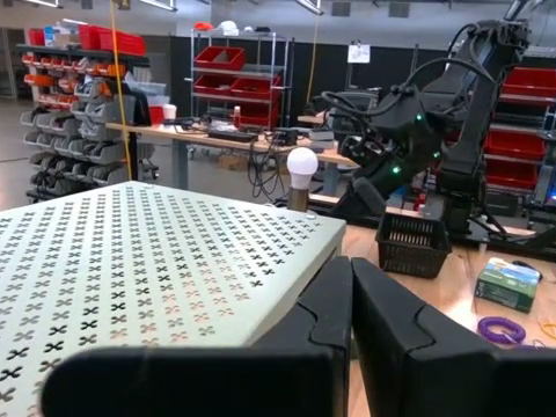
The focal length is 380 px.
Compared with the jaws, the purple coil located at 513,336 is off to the right.
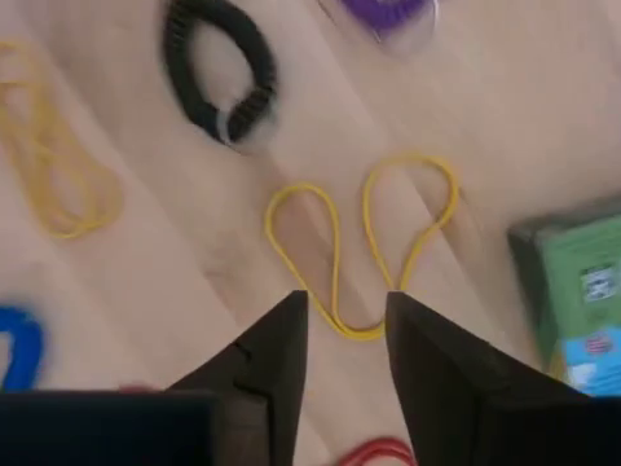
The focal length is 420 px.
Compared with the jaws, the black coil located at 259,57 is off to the left.
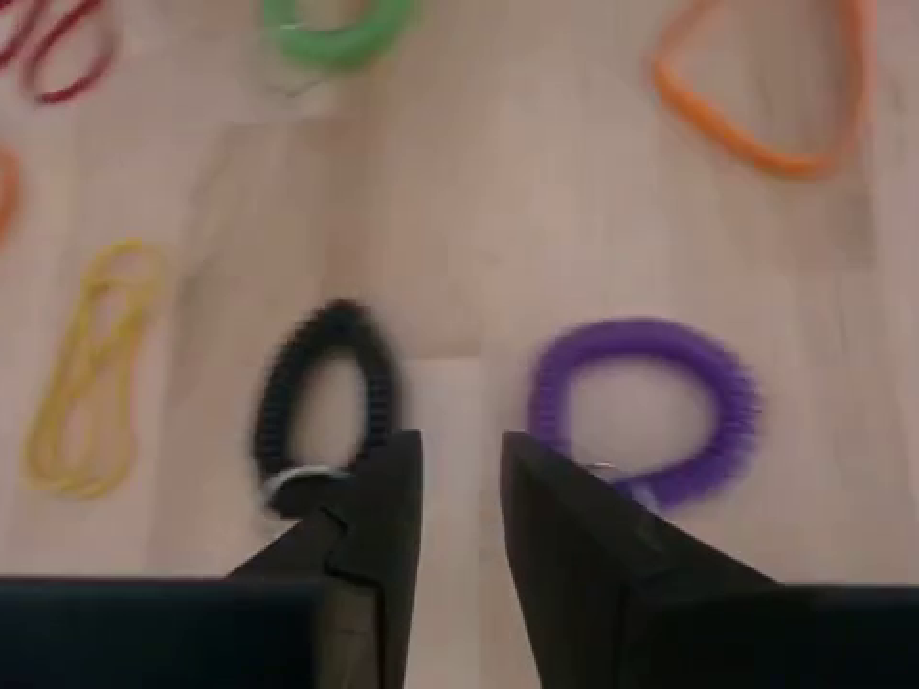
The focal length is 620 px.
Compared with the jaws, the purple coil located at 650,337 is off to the right.
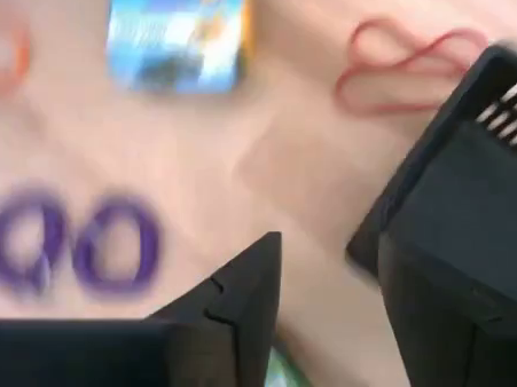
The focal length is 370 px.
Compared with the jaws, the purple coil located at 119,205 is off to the left.
